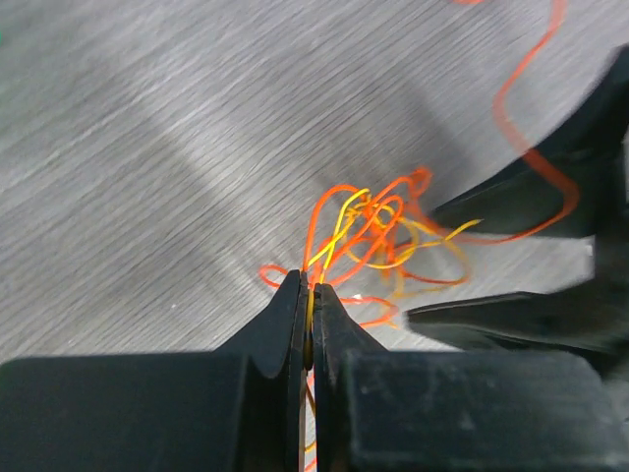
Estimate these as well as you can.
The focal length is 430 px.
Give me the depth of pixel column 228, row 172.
Depth: 0.197 metres.

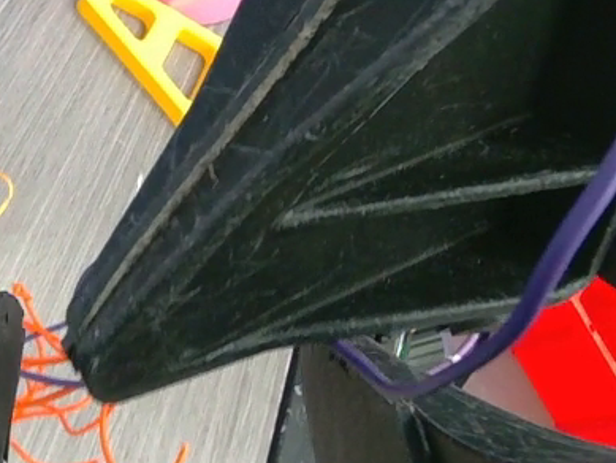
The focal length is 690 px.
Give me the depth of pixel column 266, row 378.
Depth: 0.462 metres.

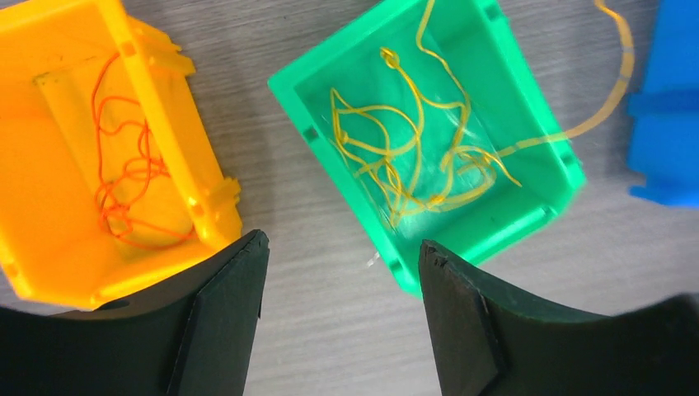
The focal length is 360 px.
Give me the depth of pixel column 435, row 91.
Depth: 0.258 metres.

